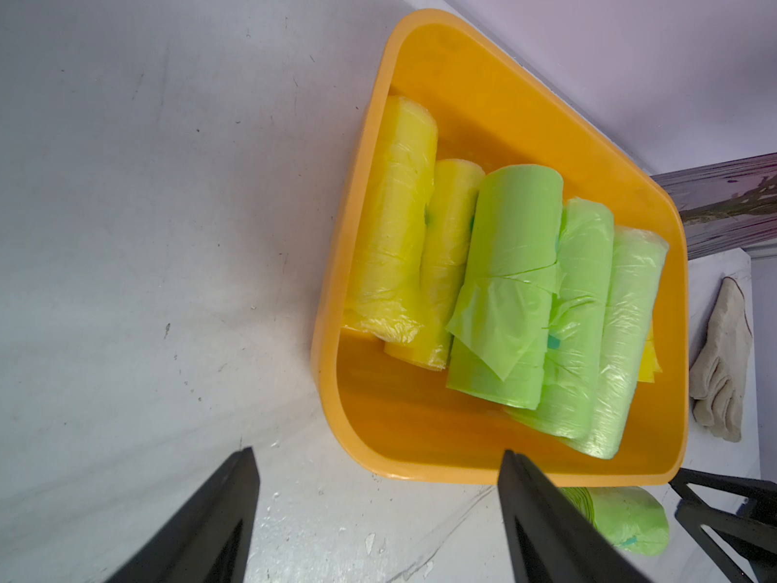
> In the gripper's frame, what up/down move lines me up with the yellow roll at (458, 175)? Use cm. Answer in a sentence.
In the end effector's frame, the vertical correction needed to align with the yellow roll at (458, 175) is 5.2 cm up.
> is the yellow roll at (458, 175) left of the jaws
Nope.
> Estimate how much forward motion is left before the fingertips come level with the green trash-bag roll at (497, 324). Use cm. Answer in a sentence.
Looking down the gripper's axis, the fingertips are behind the green trash-bag roll at (497, 324) by 7.9 cm.
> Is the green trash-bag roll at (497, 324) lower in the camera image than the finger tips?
Nope.
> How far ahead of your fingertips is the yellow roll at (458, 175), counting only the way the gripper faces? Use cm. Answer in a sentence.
Ignoring sideways offset, the yellow roll at (458, 175) is ahead of the fingertips along the gripper's axis by 16.4 cm.
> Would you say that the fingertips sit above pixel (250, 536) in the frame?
Yep.
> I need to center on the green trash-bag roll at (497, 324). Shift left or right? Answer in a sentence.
Relative to the end effector, the green trash-bag roll at (497, 324) falls on the right.
